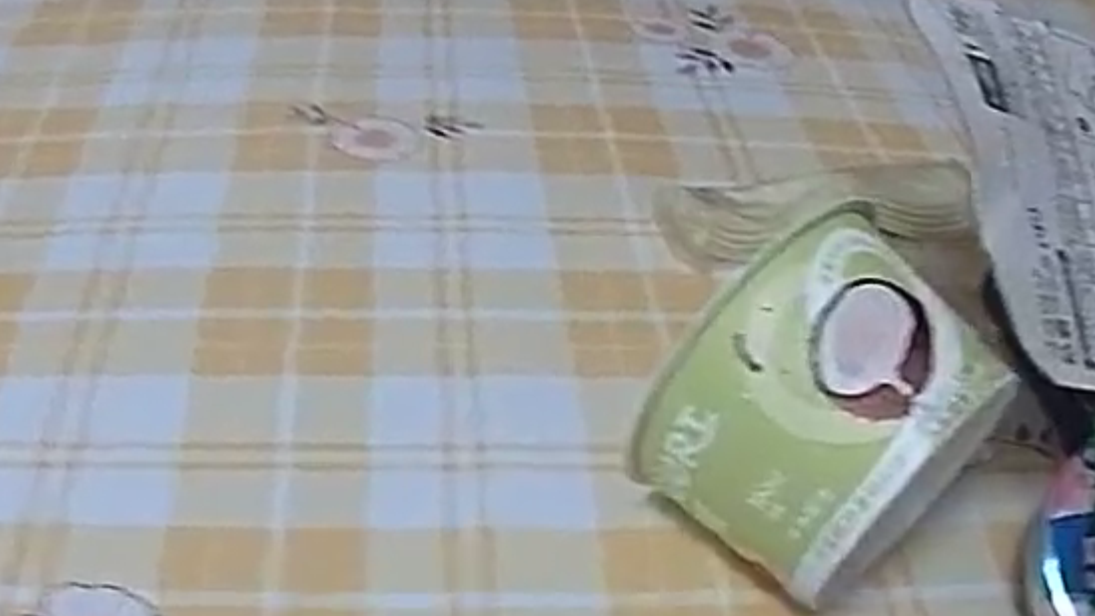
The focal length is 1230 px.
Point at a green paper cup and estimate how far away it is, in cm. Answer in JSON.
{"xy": [832, 397], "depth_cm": 23.7}
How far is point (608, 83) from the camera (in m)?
0.46
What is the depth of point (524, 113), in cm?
44.1
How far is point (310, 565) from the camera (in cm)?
29.0
